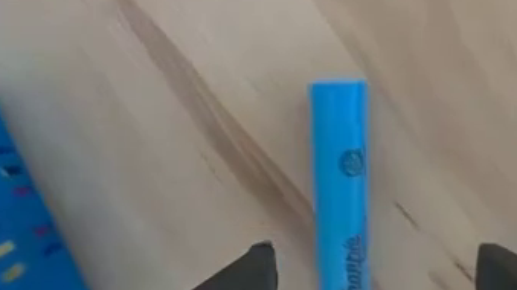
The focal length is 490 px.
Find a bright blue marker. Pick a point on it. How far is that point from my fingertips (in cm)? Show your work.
Where the fingertips would meet: at (380, 265), depth: about 10.9 cm
Bright blue marker: at (340, 255), depth: about 15.4 cm
Ahead = object depth - fingertip depth = 15.4 - 10.9 = 4.5 cm
Right of the fingertips: about -0.8 cm
Down from the fingertips: about 0.5 cm
Distance = sqrt(ahead^2 + right^2 + down^2) = sqrt(4.5^2 + (-0.8)^2 + 0.5^2) = 4.6 cm
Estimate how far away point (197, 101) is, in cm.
16.4
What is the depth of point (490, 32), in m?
0.157
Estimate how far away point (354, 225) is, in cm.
15.2
